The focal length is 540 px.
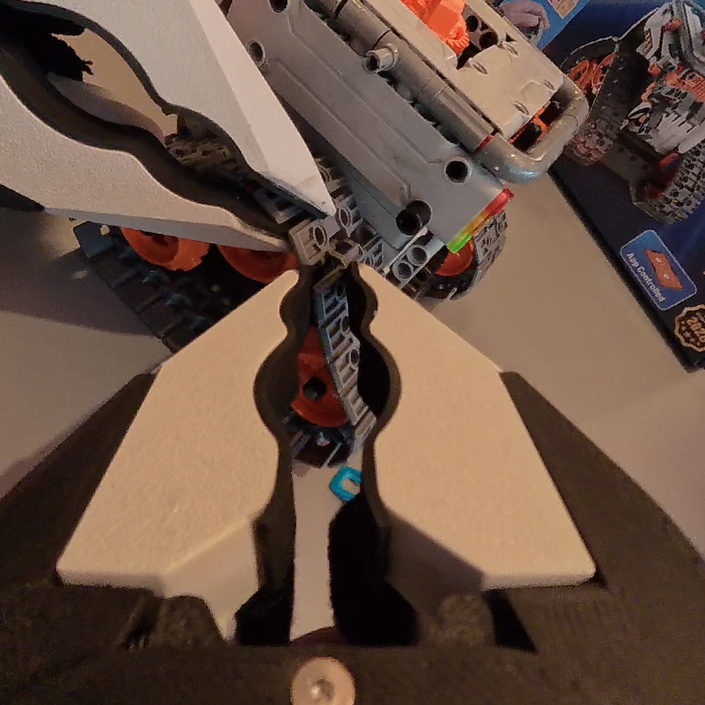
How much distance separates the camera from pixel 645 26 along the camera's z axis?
0.36 meters

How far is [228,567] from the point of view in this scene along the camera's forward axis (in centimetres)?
6.9

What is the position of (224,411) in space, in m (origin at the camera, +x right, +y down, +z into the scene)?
(-0.021, 0.009, 0.086)

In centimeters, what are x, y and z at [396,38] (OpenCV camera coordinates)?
(1.1, -7.9, 13.1)

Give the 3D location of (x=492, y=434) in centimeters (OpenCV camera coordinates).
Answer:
(2.1, 1.2, 8.4)

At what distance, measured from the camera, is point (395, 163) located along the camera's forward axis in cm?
14.4

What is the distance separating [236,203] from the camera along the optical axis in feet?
0.43

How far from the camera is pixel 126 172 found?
0.12m

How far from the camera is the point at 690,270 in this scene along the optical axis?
36.6 centimetres

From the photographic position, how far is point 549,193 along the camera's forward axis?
0.40 metres

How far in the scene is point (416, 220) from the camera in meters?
0.15

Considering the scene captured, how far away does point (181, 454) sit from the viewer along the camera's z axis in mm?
78
